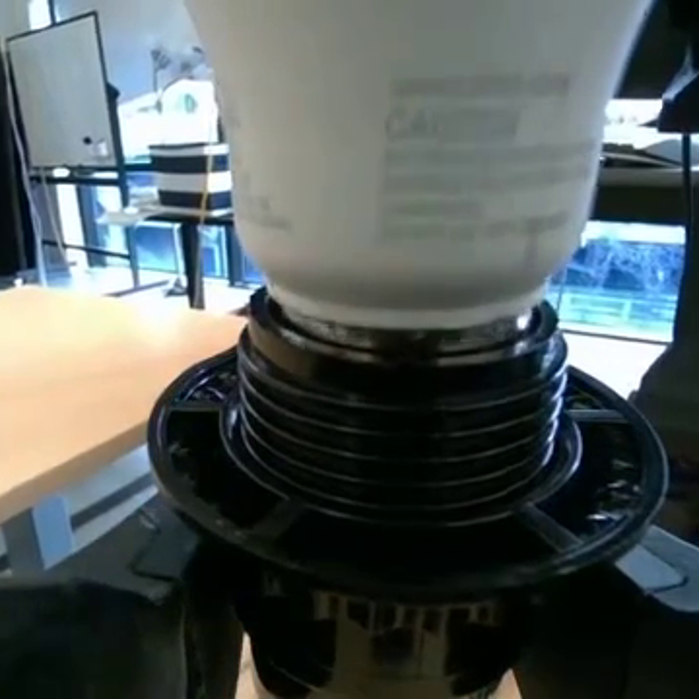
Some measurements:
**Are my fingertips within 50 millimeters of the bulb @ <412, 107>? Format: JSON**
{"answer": false}

